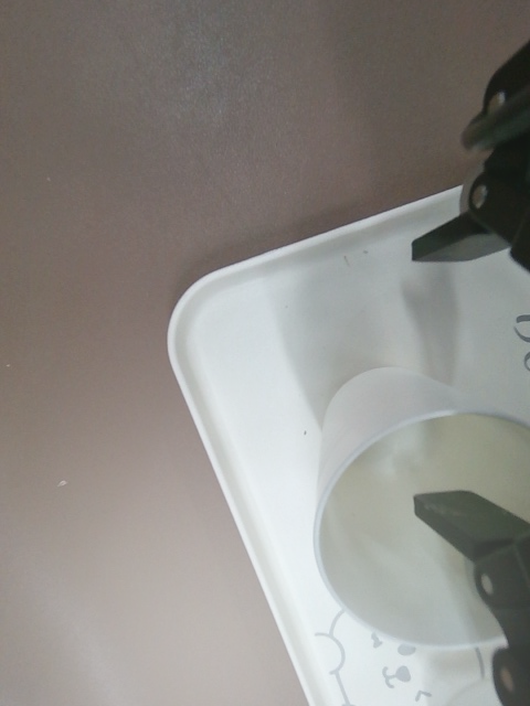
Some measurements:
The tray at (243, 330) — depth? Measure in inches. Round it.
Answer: Depth: 8 in.
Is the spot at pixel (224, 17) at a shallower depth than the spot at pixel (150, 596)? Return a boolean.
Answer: true
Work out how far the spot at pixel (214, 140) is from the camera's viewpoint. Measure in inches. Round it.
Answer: The spot at pixel (214, 140) sits about 7 in away.
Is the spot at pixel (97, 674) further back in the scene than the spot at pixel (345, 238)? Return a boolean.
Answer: true
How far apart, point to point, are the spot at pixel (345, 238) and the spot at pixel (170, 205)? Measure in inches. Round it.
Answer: approx 3 in
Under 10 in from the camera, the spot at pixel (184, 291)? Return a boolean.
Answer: true
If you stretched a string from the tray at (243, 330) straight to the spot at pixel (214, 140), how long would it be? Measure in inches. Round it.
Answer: Around 3 in.
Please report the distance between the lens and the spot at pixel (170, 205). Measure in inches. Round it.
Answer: Approximately 7 in.
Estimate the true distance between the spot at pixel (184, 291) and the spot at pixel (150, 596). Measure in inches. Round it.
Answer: Approximately 6 in.
